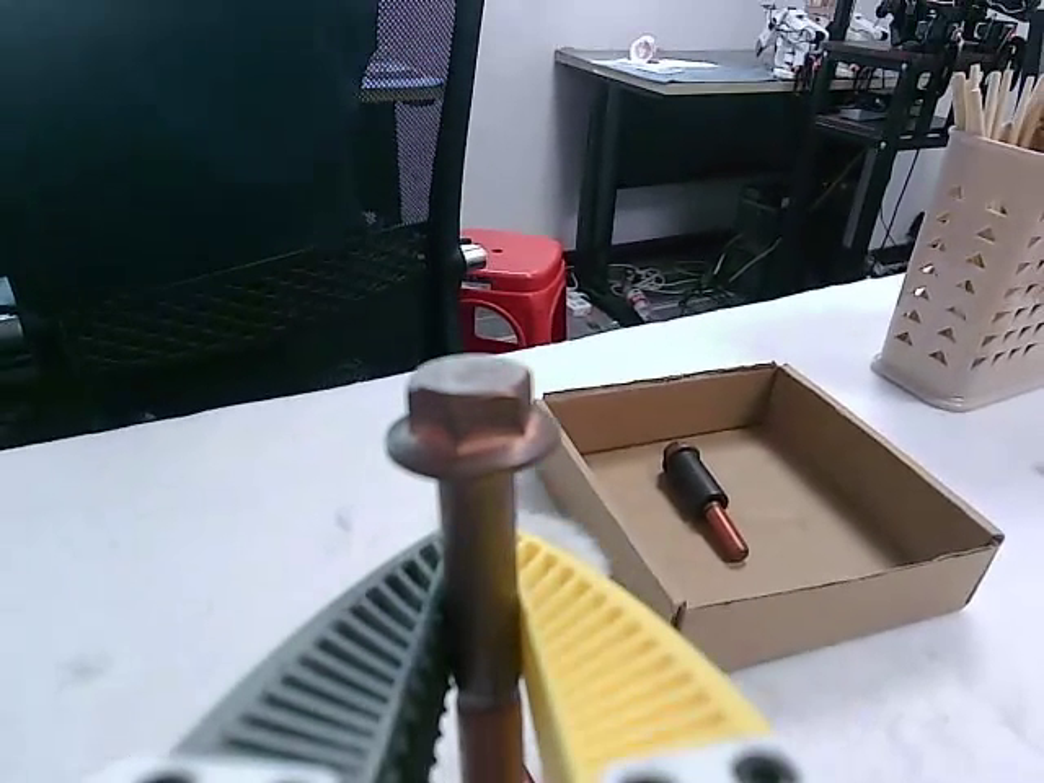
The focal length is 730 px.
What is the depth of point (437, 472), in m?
0.092
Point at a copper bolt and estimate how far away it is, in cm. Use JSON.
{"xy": [470, 421], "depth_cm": 9.2}
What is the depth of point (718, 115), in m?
2.283
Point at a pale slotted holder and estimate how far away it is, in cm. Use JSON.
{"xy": [971, 263], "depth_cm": 43.3}
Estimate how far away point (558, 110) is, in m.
2.259
